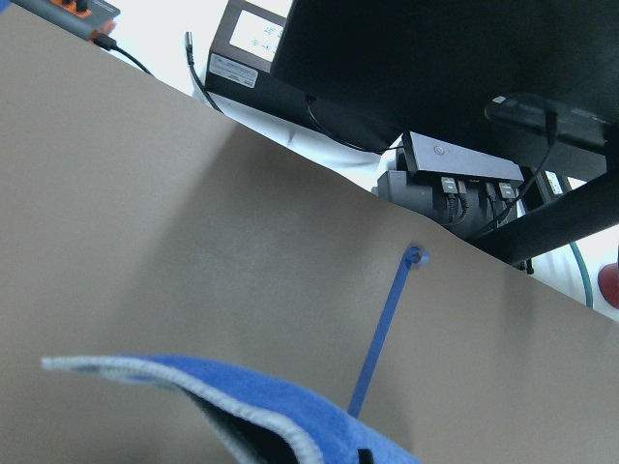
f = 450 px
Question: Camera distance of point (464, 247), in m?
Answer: 0.427m.

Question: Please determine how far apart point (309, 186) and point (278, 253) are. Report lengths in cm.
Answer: 7.0cm.

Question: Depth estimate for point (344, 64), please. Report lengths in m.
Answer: 0.367m.

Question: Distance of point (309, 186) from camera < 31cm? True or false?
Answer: False.

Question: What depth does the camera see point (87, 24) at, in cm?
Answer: 46.2cm.

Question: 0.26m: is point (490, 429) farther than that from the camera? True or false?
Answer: True.

